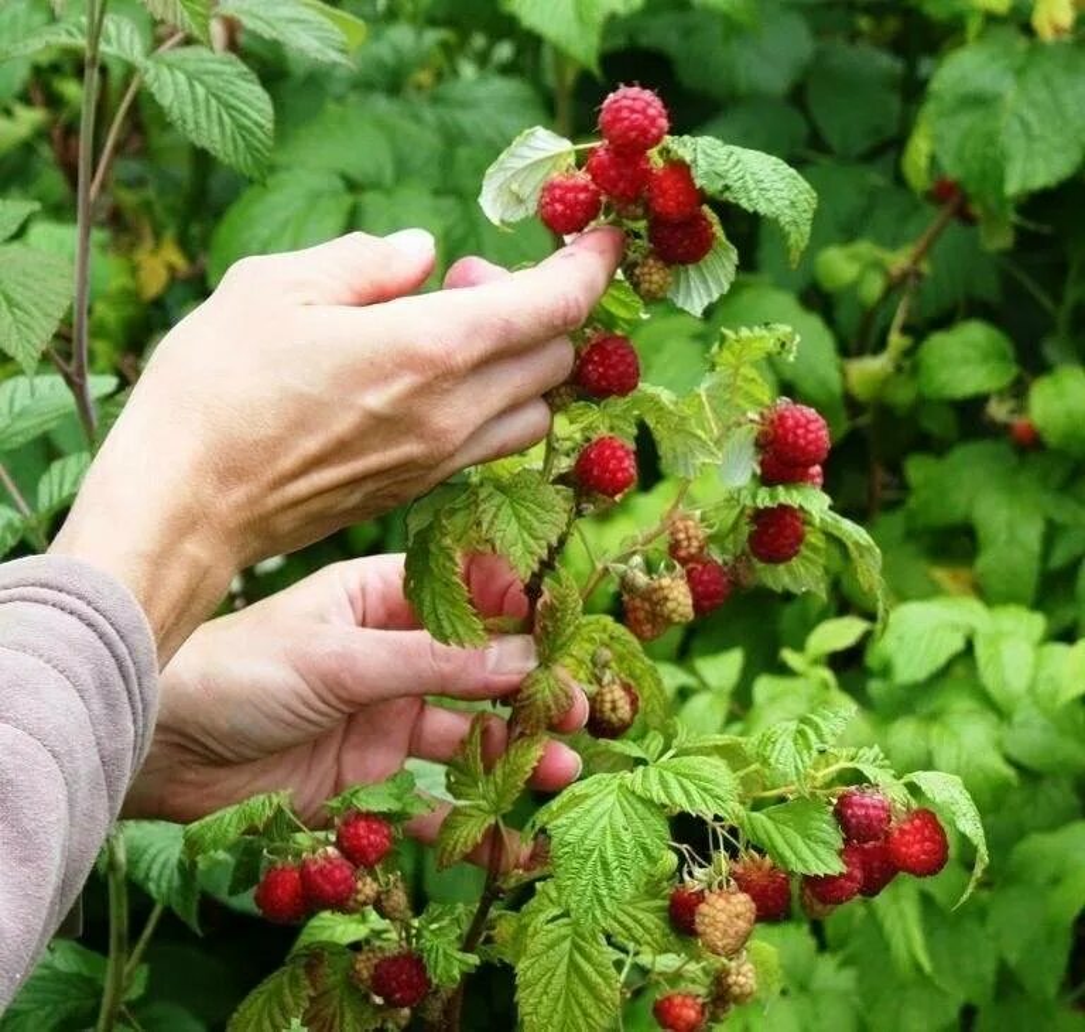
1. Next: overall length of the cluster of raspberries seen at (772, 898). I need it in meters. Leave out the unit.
0.099
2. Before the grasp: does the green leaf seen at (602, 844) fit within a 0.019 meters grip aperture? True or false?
false
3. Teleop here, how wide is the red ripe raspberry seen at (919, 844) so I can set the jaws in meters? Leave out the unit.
0.019
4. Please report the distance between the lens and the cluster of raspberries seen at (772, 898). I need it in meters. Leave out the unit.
0.779
